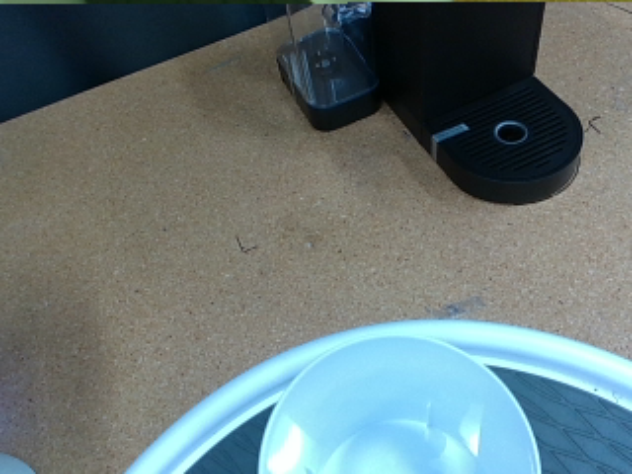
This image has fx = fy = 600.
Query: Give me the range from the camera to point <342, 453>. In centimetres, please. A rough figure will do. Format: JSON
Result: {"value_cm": 22}
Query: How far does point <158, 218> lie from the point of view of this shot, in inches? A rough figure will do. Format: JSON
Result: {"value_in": 22}
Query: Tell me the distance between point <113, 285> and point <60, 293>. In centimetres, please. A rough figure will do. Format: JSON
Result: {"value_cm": 5}
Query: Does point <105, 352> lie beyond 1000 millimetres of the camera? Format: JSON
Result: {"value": false}
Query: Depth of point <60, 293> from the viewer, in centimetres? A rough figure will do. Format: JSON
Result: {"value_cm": 53}
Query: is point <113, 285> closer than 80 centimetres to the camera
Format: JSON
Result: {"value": true}
